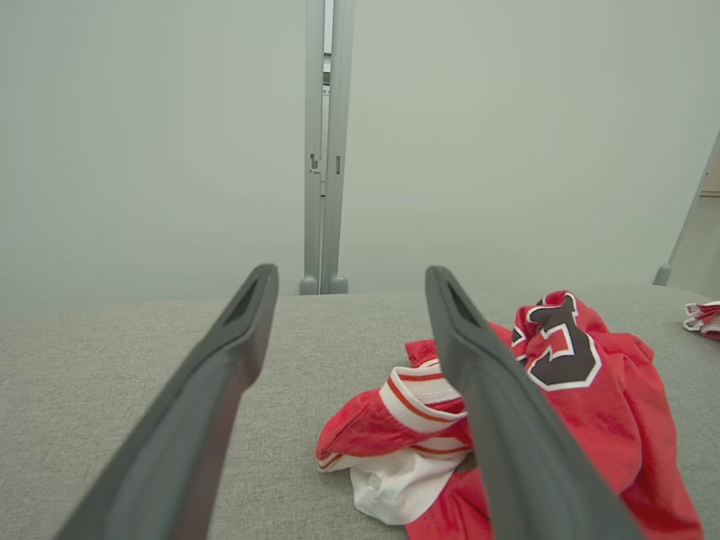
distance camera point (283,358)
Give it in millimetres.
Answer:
Somewhere near 354 millimetres.
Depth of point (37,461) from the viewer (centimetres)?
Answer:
I'd say 23.7 centimetres.
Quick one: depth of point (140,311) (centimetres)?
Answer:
42.4 centimetres, roughly.
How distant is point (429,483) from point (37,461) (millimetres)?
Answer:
264 millimetres
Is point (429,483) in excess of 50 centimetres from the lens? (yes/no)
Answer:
no
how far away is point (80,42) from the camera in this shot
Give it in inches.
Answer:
21.3 inches.
